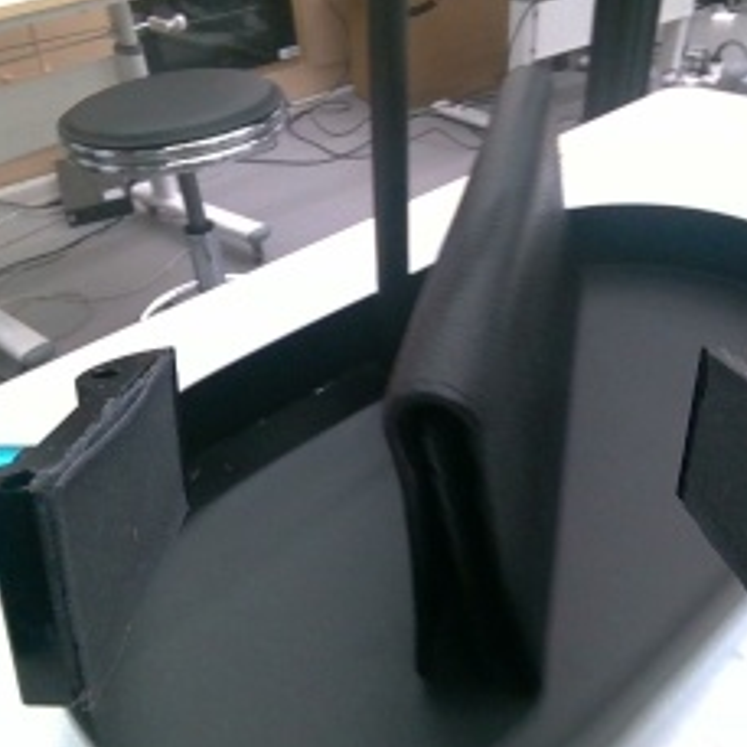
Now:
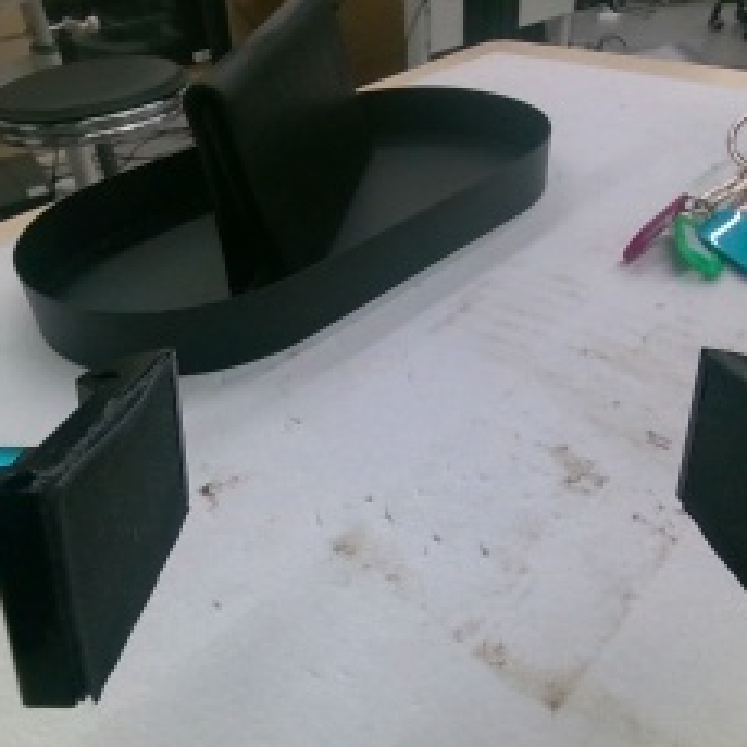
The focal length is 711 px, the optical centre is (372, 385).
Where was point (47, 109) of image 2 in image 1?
[126, 133]
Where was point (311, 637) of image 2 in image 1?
out of view
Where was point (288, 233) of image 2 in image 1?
[530, 572]
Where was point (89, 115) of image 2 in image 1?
[173, 142]
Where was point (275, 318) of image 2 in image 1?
out of view
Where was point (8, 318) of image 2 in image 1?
hidden
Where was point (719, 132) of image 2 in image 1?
out of view
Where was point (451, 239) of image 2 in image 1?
out of view
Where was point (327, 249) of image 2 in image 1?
[554, 525]
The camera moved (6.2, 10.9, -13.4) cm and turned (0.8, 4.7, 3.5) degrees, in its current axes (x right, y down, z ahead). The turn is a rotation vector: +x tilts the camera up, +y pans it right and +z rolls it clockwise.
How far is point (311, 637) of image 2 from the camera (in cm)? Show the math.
In image 1: out of view, so can't triangulate
Depth ≈ 18.3 cm
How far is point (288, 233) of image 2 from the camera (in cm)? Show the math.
In image 1: (530, 572)
Lens distortion: small
Without the rotation = (530, 572) rotated by (-0.8, -4.7, -3.5) degrees = (481, 572)
Shift in y = 572 − 233 = 339 px
Pixels from centre = 572 − 385 = 187 px
Depth = (focal length × move down − pixels from centre × move ahead) / shift = (711 × 10.9 − 187 × (-13.4)) / 339 = (7749.9 − (-2505.8)) / 339 = 10255.7 / 339 = 30.3 cm
